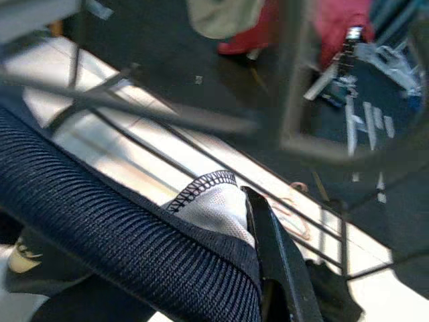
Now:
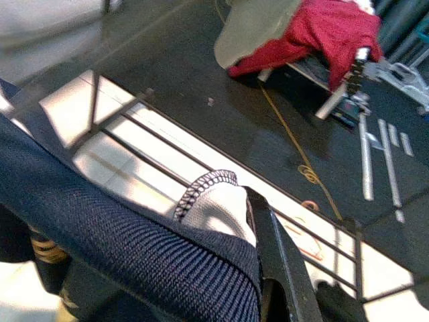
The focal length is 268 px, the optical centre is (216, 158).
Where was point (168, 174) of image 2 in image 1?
[156, 154]
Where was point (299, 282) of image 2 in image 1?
on the gripper
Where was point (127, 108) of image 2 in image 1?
[110, 84]
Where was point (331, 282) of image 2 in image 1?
[317, 260]
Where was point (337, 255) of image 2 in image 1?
[323, 234]
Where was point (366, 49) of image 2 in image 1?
[359, 28]
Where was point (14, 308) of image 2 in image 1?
out of view
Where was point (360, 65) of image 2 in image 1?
[351, 45]
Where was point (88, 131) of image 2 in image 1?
[69, 107]
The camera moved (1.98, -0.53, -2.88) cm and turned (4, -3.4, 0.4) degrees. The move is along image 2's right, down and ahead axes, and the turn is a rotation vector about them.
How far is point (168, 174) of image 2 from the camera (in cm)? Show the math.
Match in image 1: (156, 154)
Lens distortion: small
With the camera's turn undone = (156, 154) rotated by (-4, 3.4, -0.4) degrees = (172, 173)
Shift in x = 172 - 168 = 4 px, too small to triangulate
Estimated depth ≈ 89.8 cm
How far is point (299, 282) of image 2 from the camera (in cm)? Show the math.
Match in image 1: it moves with the camera, so can't triangulate
Estimated depth ≈ 6.6 cm
